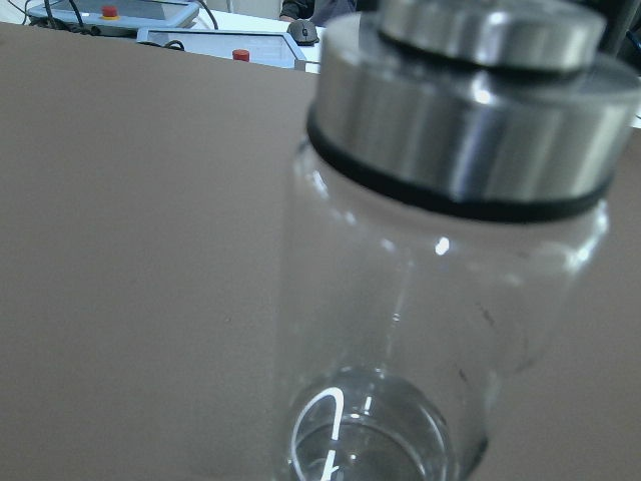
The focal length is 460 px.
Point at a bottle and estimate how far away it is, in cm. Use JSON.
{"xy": [468, 130], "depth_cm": 22.2}
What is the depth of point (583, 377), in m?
0.23
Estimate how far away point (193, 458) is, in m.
0.18
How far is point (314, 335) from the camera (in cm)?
23.6
